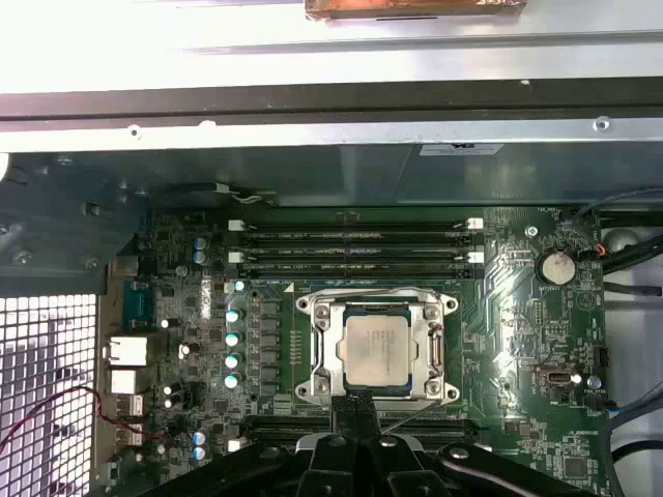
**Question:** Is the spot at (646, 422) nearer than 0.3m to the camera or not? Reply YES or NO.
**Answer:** YES.

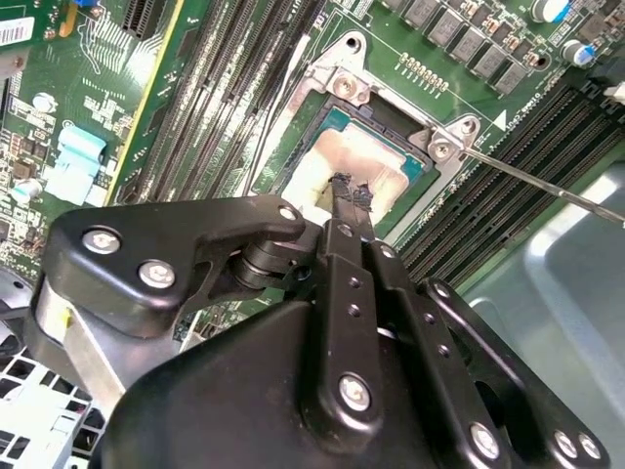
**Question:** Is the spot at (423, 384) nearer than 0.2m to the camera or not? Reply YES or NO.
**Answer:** YES.

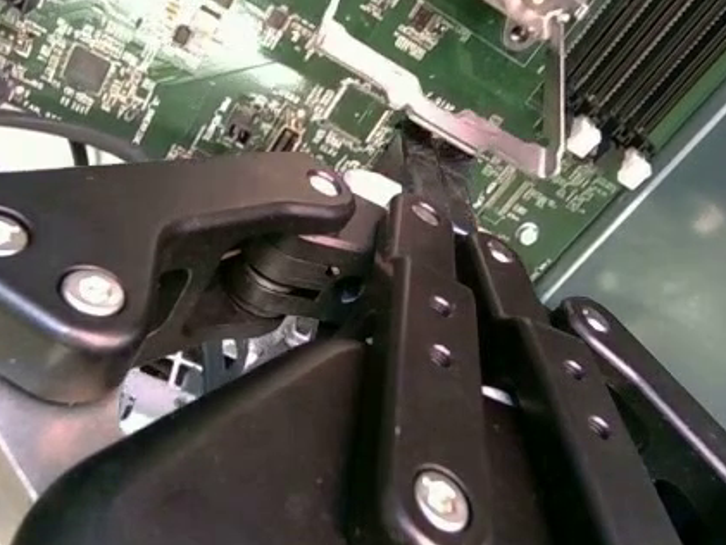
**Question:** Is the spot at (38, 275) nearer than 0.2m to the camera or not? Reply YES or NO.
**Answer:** YES.

